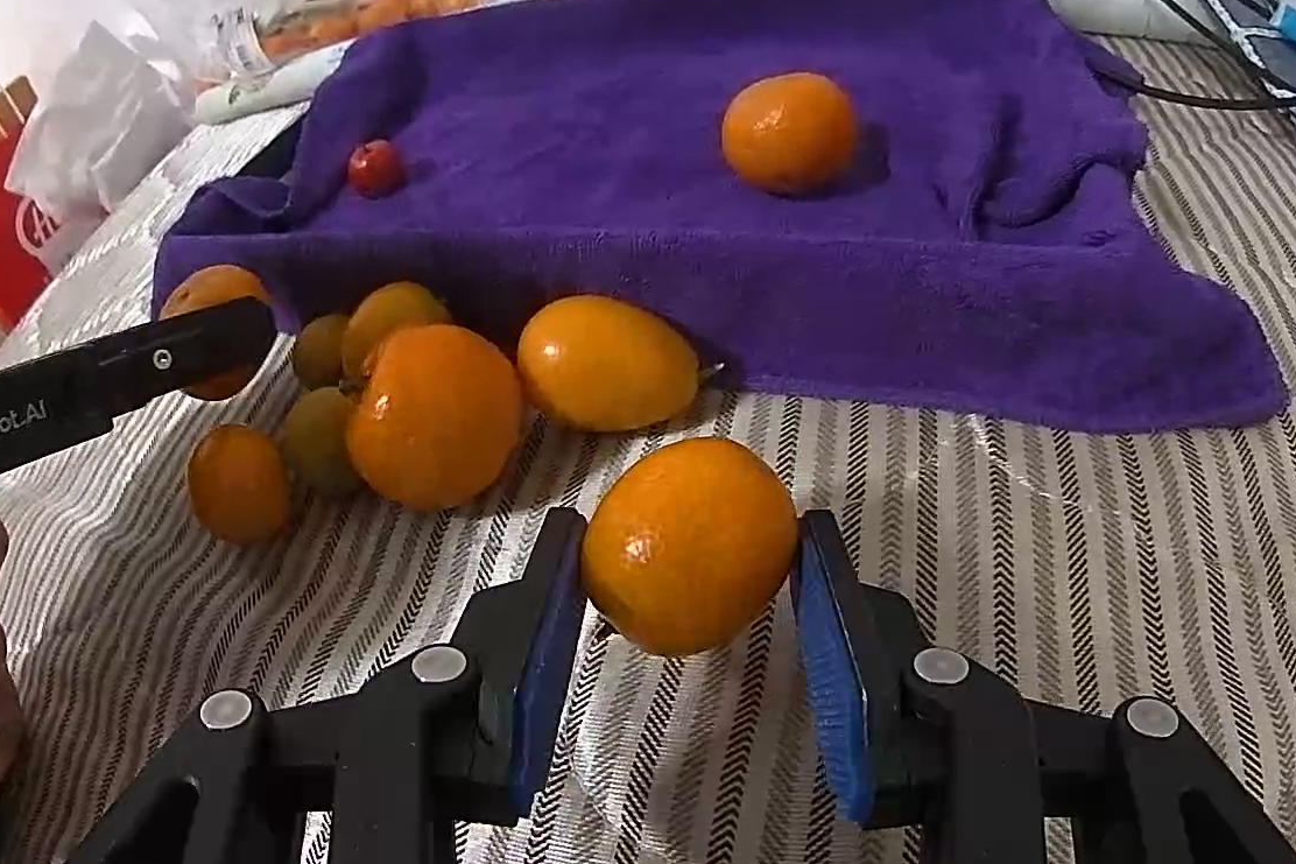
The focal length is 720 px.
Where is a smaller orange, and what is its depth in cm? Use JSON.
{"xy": [688, 546], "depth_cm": 10.0}
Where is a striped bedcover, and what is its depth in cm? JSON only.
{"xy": [1199, 603], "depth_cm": 11.0}
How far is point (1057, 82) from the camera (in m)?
0.188
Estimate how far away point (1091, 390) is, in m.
0.141
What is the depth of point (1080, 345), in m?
0.137
